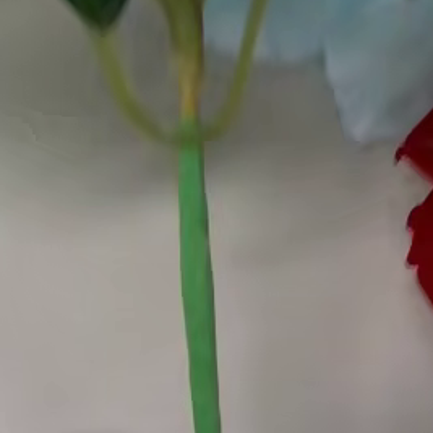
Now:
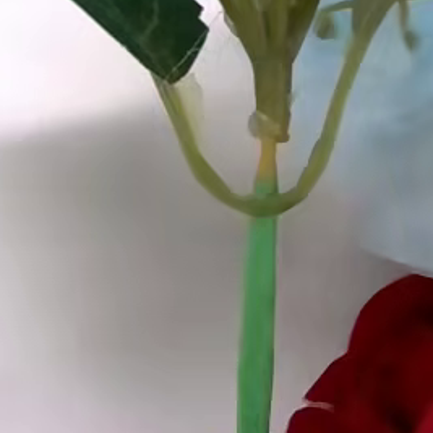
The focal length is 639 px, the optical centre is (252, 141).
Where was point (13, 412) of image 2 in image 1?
[40, 176]
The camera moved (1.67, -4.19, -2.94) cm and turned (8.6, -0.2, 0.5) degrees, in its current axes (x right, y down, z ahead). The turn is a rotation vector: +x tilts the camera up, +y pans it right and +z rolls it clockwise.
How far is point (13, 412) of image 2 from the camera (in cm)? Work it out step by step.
Match in image 1: (40, 176)
Lens distortion: small
With the camera's turn undone = (40, 176) rotated by (-8.6, 0.2, -0.5) degrees = (39, 276)
Shift in y = 276 − 412 = -136 px
Pixels from centre = 276 − 141 = 135 px
Depth = (focal length × move down − pixels from centre × move ahead) ÷ shift = (639 × (-4.19) − 135 × (-2.94)) ÷ (-136) = (-2677.41 − (-396.9)) ÷ (-136) = -2280.51 ÷ (-136) = 16.8 cm
